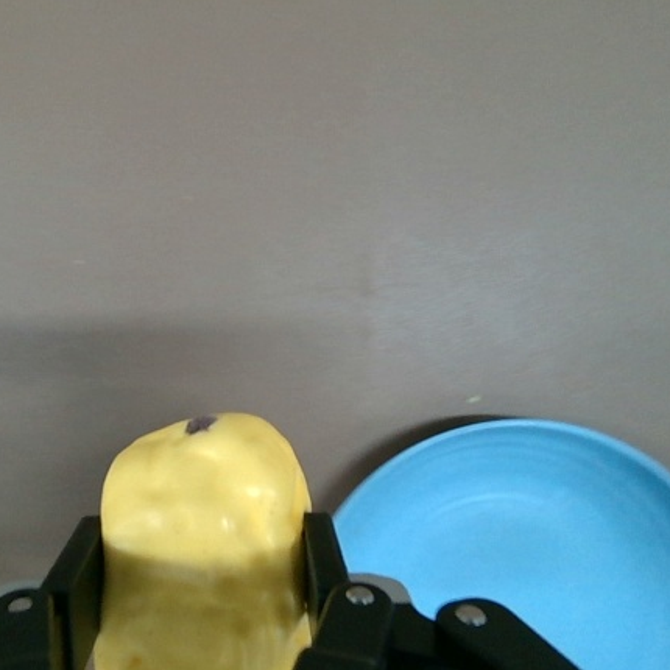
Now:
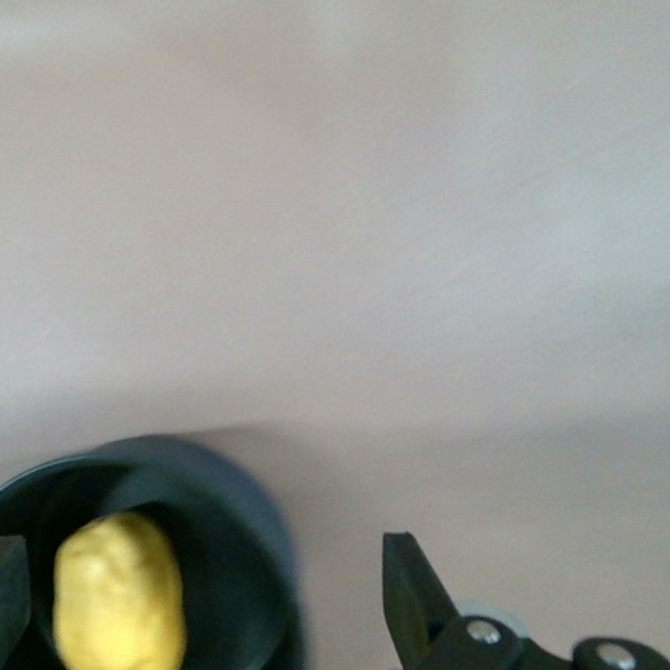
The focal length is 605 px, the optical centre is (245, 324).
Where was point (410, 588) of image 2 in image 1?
on the gripper
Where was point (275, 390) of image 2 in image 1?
out of view
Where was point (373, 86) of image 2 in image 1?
out of view
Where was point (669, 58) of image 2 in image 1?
[175, 245]
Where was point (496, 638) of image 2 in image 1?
on the gripper
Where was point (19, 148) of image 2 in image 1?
out of view
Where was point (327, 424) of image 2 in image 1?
out of view
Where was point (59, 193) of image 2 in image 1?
out of view
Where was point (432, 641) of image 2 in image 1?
on the gripper
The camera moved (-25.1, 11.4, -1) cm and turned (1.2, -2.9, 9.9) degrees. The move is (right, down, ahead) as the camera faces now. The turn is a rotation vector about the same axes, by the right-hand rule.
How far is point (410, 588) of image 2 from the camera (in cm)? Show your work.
In image 1: it moves with the camera, so can't triangulate
Estimated depth ≈ 12.1 cm
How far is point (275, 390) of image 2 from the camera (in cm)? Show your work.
In image 1: out of view, so can't triangulate
Estimated depth ≈ 33.8 cm
